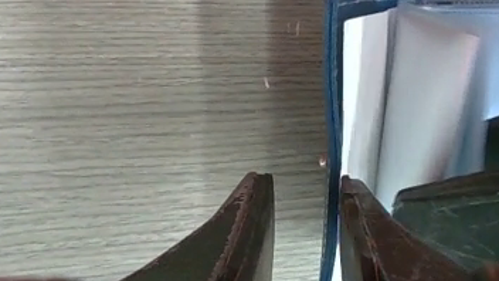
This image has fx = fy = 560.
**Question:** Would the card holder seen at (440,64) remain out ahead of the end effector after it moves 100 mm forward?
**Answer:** No.

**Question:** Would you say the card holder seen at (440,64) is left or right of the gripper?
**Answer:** Right.

